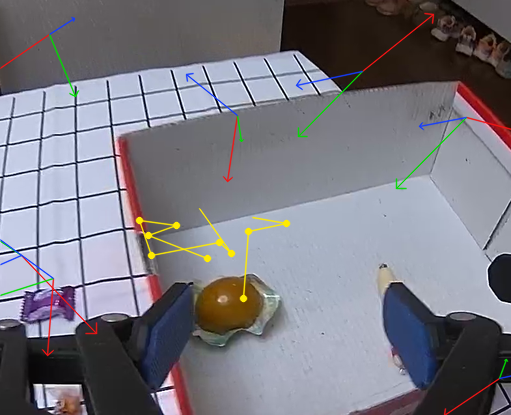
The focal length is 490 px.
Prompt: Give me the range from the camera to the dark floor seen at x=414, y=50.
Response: 204.2 cm

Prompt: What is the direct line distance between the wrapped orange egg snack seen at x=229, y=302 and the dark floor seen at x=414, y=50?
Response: 203.5 cm

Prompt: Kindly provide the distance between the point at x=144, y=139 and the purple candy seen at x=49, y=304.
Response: 13.6 cm

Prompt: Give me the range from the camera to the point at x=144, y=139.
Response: 30.3 cm

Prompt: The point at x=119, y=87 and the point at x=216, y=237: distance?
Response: 23.4 cm

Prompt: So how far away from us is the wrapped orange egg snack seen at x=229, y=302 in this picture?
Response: 30.1 cm

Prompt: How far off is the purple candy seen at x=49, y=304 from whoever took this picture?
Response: 32.0 cm

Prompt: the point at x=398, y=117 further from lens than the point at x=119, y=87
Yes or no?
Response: No

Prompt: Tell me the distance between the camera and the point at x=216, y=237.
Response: 37.2 cm

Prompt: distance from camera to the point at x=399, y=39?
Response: 211.2 cm

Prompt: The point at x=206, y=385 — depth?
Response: 29.1 cm

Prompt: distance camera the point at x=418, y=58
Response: 199.5 cm

